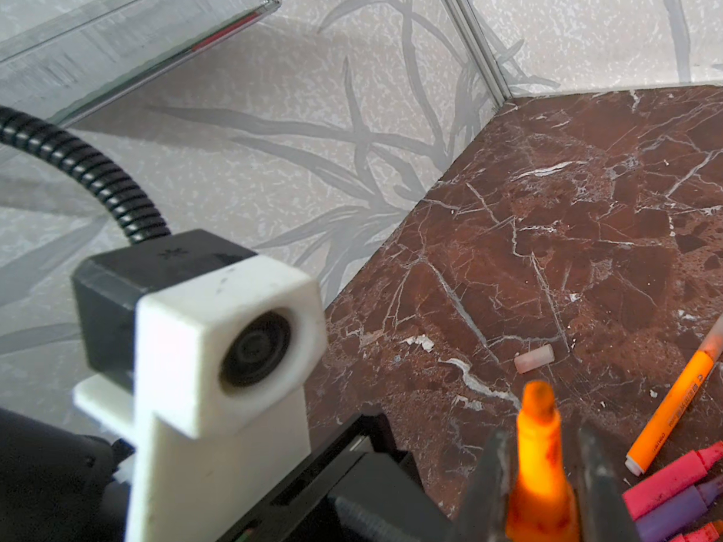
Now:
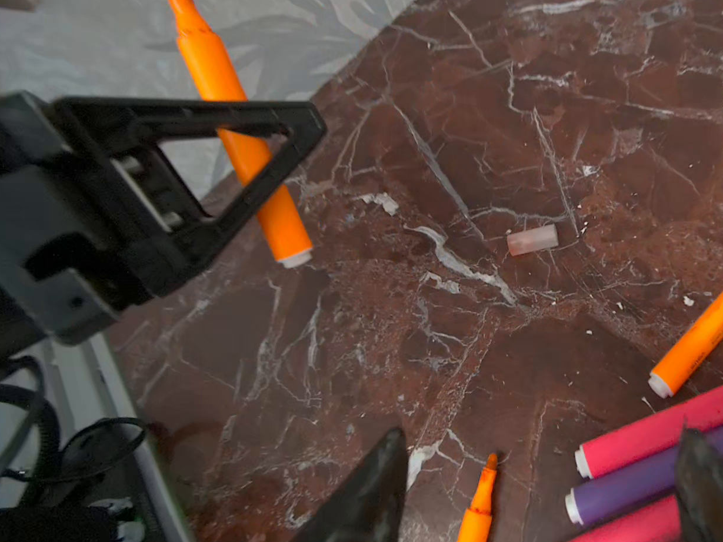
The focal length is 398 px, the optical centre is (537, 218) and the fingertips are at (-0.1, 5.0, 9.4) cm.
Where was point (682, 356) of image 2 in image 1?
[647, 439]
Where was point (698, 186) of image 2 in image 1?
[655, 300]
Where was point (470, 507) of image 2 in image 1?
out of view
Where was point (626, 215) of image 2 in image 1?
[603, 329]
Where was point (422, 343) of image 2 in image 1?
[455, 455]
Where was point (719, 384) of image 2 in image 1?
[676, 458]
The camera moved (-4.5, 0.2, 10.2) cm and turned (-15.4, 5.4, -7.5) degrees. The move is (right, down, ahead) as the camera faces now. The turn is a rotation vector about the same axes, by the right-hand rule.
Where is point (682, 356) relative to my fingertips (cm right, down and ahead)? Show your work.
Same point in image 1: (647, 439)
Lens distortion: small
With the camera's turn undone = (647, 439) rotated by (15.4, -5.4, 7.5) degrees = (579, 321)
Shift in x = 579 - 682 = -103 px
Pixels from centre = 579 - 537 = 42 px
Depth = (focal length · move right - pixels from centre · move ahead) / shift = (398 · (-4.5) - 42 · 10.2) / (-103) = (-1791 - 428.4) / (-103) = -2219.4 / (-103) = 21.5 cm
Right of the camera ≈ 7.9 cm
Down from the camera ≈ 7.0 cm
From the fingertips = (right, down, depth) - fingertips = (7.9, 7.0, 21.5) - (-0.1, 5.0, 9.4) = (8.0, 2.0, 12.1) cm
Between the fingers? no
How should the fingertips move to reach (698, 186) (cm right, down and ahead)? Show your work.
Same point in image 1: (655, 300)
Lens distortion: small
With the camera's turn undone = (655, 300) rotated by (15.4, -5.4, 7.5) degrees = (609, 203)
Shift in x = 609 - 698 = -89 px
Pixels from centre = 609 - 537 = 72 px
Depth = (focal length · move right - pixels from centre · move ahead) / shift = (398 · (-4.5) - 72 · 10.2) / (-89) = (-1791 - 734.4) / (-89) = -2525.4 / (-89) = 28.4 cm
Right of the camera ≈ 11.5 cm
Down from the camera ≈ -2.1 cm
From the fingertips = (right, down, depth) - fingertips = (11.5, -2.1, 28.4) - (-0.1, 5.0, 9.4) = (11.6, -7.1, 19.0) cm
Between the fingers? no
